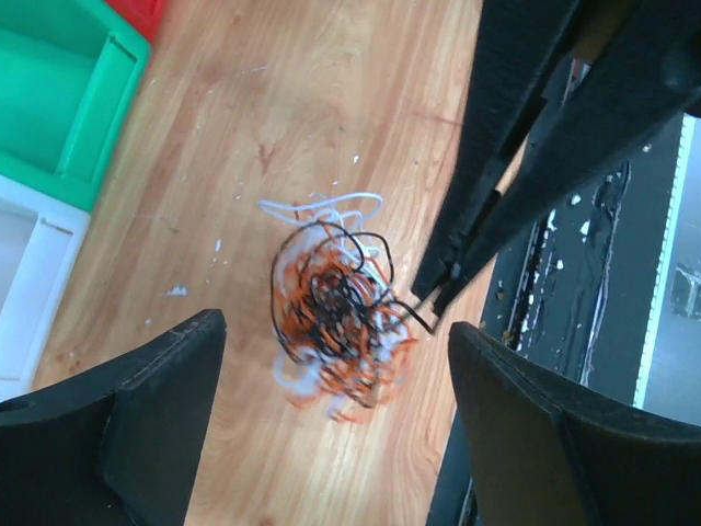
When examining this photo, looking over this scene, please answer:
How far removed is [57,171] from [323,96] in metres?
0.198

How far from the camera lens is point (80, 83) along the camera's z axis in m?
0.323

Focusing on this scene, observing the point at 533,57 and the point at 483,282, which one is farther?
the point at 483,282

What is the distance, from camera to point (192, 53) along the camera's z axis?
350 millimetres

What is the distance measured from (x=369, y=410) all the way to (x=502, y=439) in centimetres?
26.0

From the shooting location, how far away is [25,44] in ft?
1.040

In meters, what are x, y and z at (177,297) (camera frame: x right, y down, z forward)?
(-0.120, 0.024, 0.324)

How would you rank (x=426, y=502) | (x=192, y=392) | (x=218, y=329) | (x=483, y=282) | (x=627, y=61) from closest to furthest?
(x=627, y=61)
(x=192, y=392)
(x=218, y=329)
(x=426, y=502)
(x=483, y=282)

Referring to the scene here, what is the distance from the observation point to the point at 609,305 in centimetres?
41.4

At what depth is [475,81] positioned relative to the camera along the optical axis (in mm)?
92

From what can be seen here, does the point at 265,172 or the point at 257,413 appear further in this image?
the point at 265,172

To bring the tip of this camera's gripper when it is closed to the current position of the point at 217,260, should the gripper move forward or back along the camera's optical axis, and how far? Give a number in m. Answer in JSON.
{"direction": "forward", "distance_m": 0.185}

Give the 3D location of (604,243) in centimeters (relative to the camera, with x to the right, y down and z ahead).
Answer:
(22.4, -1.7, 42.3)

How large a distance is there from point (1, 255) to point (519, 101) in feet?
1.083

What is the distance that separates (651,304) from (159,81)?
1.472 ft

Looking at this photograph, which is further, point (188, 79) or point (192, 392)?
point (188, 79)

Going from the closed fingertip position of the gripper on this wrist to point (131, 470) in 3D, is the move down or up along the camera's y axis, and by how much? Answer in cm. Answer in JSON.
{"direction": "down", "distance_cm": 1.8}

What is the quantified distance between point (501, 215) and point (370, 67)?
1.055 feet

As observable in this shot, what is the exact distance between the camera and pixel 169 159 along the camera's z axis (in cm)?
33.5

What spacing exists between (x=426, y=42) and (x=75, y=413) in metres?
0.411

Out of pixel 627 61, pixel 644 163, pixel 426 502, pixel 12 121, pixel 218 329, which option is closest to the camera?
pixel 627 61

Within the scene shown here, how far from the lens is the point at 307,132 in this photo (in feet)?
1.199

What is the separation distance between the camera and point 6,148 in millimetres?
304

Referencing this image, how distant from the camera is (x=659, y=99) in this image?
0.079 m

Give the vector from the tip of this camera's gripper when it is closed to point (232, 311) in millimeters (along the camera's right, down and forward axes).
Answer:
(-78, 14, 183)

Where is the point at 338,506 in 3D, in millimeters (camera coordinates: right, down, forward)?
(-8, 174, 334)

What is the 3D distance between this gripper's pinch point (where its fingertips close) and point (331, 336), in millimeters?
202
